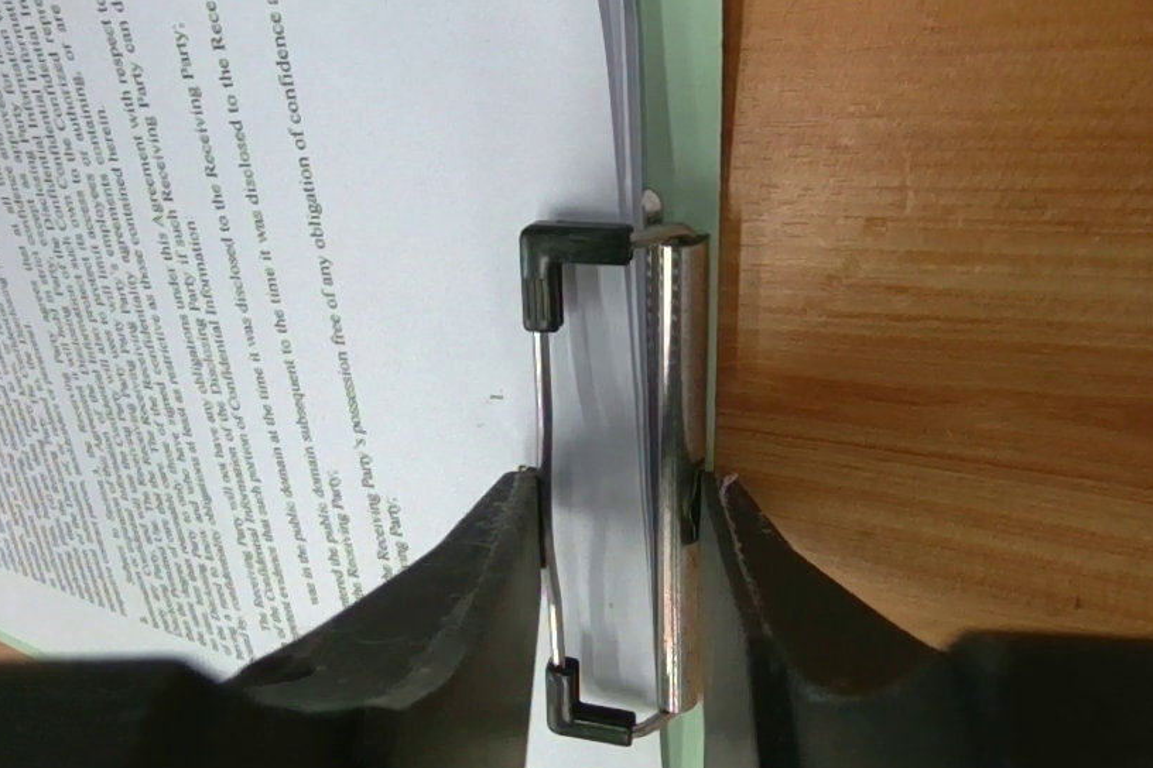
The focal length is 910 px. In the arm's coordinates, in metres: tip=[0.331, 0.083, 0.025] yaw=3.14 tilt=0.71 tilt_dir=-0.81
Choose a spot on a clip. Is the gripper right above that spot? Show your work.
Clip: at (623, 490)
Spot straight below the gripper: (619, 488)
Gap right in the picture ≈ 0.001 m
Gap up in the picture ≈ 0.000 m
Picture right, in the arm's axes = (cos(yaw), sin(yaw)) = (cos(3.14), sin(3.14)) = (-1.000, 0.002)
Picture up, in the arm's axes = (-sin(yaw), cos(yaw)) = (-0.002, -1.000)
Move = gap right × picture right + gap up × picture up = 0.001 × (-1.000, 0.002) + 0.000 × (-0.002, -1.000) = (-0.001, 0.000) m
New position = tip + move = (0.331, 0.083) + (-0.001, 0.000) = (0.330, 0.083) m
Distance to move = √((-0.001)² + 0.000²) = 0.001 m
Lined up (within 0.02 m)? 0.001 < 0.02, so yes
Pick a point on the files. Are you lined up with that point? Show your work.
Files: at (147, 205)
Spot straight below the gripper: (619, 488)
Gap right in the picture ≈ -0.128 m
Gap up in the picture ≈ 0.035 m
Picture right, in the arm's axes = (cos(yaw), sin(yaw)) = (cos(3.14), sin(3.14)) = (-1.000, 0.002)
Picture up, in the arm's axes = (-sin(yaw), cos(yaw)) = (-0.002, -1.000)
Move = gap right × picture right + gap up × picture up = -0.128 × (-1.000, 0.002) + 0.035 × (-0.002, -1.000) = (0.128, -0.035) m
New position = tip + move = (0.331, 0.083) + (0.128, -0.035) = (0.459, 0.048) m
Distance to move = √(0.128² + (-0.035)²) = 0.133 m
Lined up (within 0.02 m)? 0.133 ≥ 0.02, so no
